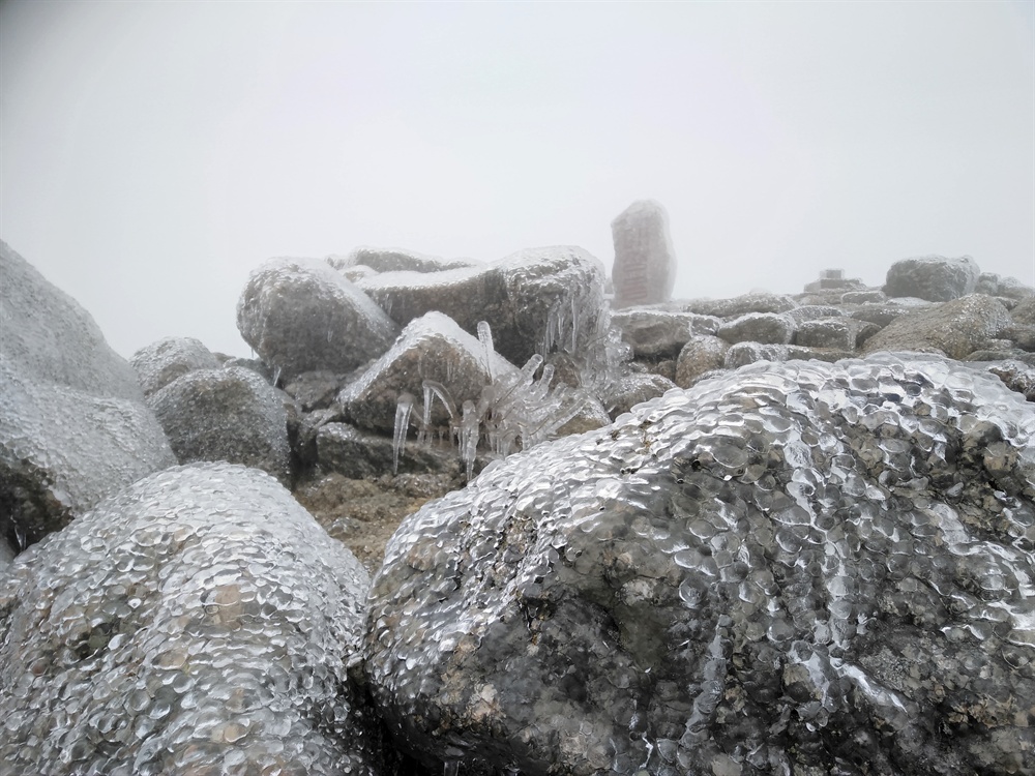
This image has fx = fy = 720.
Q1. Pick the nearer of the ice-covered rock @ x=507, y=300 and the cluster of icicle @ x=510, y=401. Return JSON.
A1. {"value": "cluster of icicle"}

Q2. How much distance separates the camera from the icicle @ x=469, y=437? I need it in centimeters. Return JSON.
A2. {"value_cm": 212.5}

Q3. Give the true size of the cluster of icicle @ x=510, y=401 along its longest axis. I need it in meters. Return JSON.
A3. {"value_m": 0.770}

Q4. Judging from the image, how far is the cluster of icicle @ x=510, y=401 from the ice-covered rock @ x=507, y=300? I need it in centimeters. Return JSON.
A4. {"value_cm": 50.9}

